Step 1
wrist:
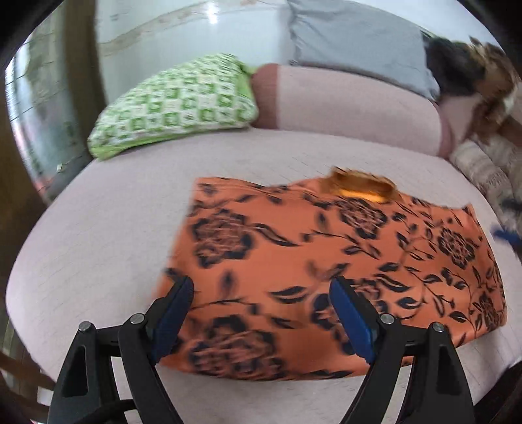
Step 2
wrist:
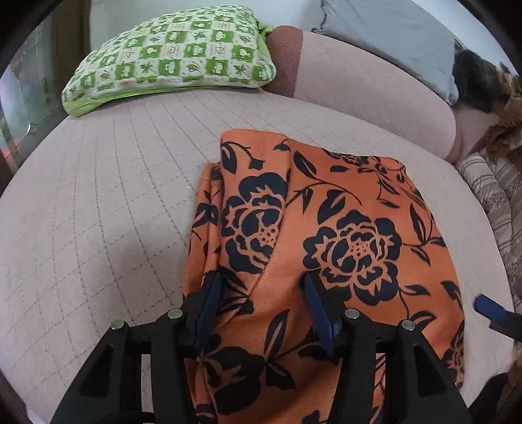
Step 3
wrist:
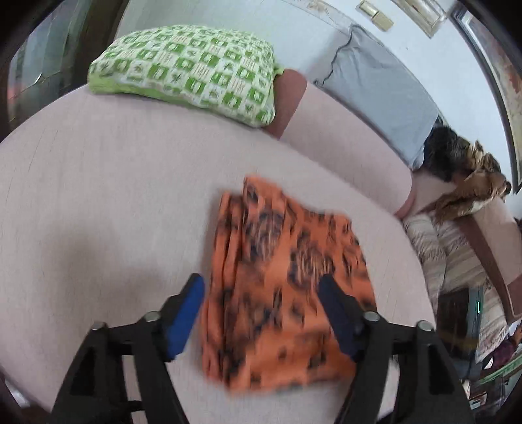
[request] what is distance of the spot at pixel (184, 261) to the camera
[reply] 19.8 cm or so.
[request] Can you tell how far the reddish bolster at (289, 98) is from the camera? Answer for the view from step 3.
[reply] It's 51.0 cm away.
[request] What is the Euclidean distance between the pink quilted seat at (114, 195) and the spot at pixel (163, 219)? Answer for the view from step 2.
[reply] It's about 7.7 cm.
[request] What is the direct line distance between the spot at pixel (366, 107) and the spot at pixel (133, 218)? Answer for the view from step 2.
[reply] approx 54.9 cm
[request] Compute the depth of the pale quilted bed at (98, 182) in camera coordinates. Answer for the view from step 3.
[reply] Around 19.9 cm.
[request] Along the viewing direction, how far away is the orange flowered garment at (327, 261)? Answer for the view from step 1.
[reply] Depth: 17.5 cm.
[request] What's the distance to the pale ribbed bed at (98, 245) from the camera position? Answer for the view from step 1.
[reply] The pale ribbed bed at (98, 245) sits about 21.2 cm away.
